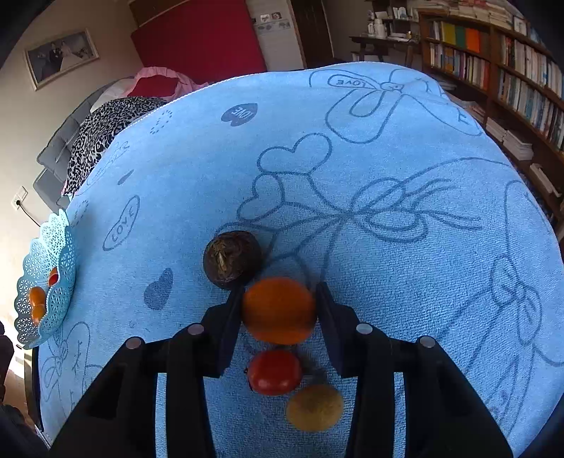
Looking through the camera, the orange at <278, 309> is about 0.09 m away.
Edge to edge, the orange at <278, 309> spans 0.04 m.
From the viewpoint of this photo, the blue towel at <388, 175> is 0.16 m away.
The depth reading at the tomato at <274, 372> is 0.09 m.
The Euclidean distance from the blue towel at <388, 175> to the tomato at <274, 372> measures 0.17 m.
